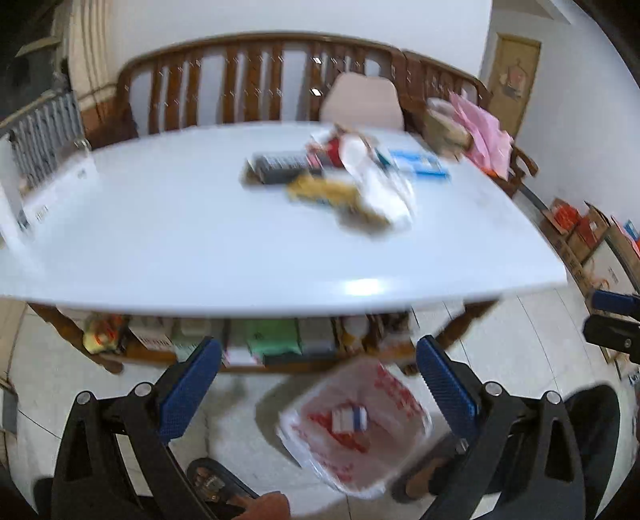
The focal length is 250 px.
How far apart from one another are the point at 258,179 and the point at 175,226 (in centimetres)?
10.9

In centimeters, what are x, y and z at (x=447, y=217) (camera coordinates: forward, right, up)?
(27.8, 16.6, 6.6)

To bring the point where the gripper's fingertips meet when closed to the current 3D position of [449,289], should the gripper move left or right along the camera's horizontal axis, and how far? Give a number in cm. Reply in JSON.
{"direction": "right", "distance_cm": 12.2}

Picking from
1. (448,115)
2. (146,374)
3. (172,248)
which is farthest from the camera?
(448,115)

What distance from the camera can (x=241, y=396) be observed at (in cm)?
56.5

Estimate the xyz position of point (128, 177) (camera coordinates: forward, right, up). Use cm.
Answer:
(29.5, -31.2, 15.2)

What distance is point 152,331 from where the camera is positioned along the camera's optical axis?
15.18 inches

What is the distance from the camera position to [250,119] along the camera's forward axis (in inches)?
42.25

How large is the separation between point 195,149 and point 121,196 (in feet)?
0.531

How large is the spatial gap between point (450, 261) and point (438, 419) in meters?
0.584

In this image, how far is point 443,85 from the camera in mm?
1069

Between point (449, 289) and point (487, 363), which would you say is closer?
point (449, 289)

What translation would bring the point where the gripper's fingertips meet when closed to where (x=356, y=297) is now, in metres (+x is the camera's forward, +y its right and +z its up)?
(0.060, 0.030, 0.012)

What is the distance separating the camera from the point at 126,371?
0.537 m

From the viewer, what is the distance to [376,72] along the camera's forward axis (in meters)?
1.054

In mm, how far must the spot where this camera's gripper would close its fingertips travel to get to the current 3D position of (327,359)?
376

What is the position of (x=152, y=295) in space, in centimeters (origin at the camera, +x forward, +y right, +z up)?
(17.0, -13.7, -2.2)

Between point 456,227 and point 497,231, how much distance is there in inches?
3.21

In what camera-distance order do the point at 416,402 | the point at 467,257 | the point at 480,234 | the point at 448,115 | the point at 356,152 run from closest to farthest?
the point at 467,257, the point at 480,234, the point at 356,152, the point at 416,402, the point at 448,115

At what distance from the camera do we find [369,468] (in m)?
0.340

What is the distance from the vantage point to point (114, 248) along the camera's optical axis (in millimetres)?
195

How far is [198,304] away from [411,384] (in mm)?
654

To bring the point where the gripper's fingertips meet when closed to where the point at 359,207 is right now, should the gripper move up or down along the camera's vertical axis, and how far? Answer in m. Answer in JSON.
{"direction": "up", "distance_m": 0.089}

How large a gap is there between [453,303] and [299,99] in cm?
137.3

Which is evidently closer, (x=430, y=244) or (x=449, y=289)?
(x=449, y=289)

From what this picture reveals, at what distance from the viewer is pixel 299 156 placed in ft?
0.934
